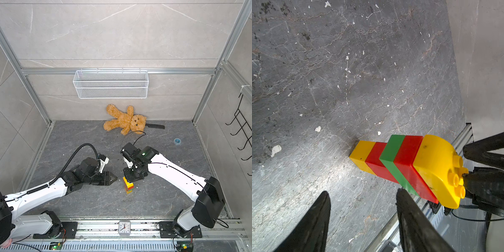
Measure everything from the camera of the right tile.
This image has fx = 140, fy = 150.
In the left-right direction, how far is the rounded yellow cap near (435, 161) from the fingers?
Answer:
5.7 cm to the right
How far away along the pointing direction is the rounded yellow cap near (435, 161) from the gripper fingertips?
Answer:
about 2.4 cm
